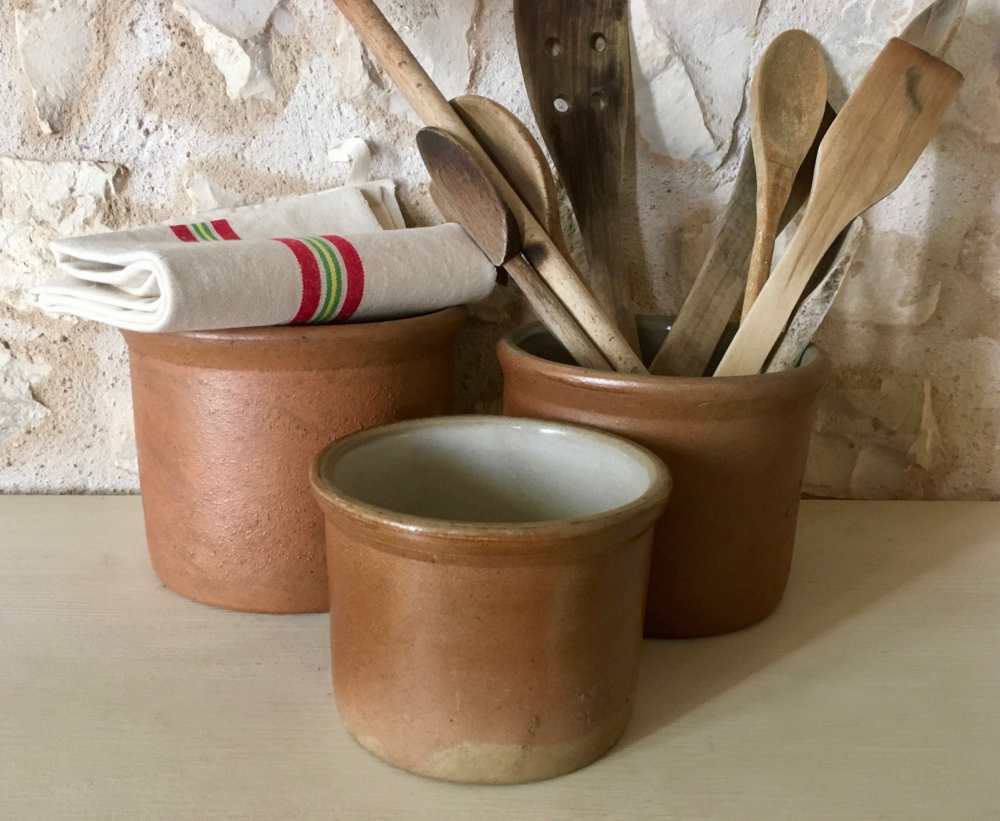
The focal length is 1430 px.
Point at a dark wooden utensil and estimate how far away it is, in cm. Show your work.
Position in the image: (497, 234)
Edge pixels: (423, 128), (603, 370)
Span in pixels = sqrt((603 - 423)^2 + (370 - 128)^2) = 302 px
True span ≈ 19.0 cm
Distance = focal length * true span / span in pixels = 1430 * 19.0 / 302 = 90.0 cm
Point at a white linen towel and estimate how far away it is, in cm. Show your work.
Position in the image: (272, 268)
Edge pixels: (36, 288), (484, 256)
Span in pixels = sqrt((484 - 36)^2 + (288 - 256)^2) = 449 px
True span ≈ 27.4 cm
Distance = focal length * true span / span in pixels = 1430 * 27.4 / 449 = 87.3 cm
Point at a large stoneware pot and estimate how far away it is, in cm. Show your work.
Position in the image: (265, 442)
Edge pixels: (154, 568), (457, 307)
Span in pixels = sqrt((457 - 154)^2 + (568 - 307)^2) = 400 px
True span ≈ 24.7 cm
Distance = focal length * true span / span in pixels = 1430 * 24.7 / 400 = 88.3 cm
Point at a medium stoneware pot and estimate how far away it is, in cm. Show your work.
Position in the image: (486, 590)
Edge pixels: (483, 782), (492, 416)
Span in pixels = sqrt((492 - 483)^2 + (782 - 416)^2) = 366 px
True span ≈ 19.0 cm
Distance = focal length * true span / span in pixels = 1430 * 19.0 / 366 = 74.2 cm
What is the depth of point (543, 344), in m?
0.96
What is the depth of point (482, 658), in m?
0.73
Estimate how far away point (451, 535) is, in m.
0.71
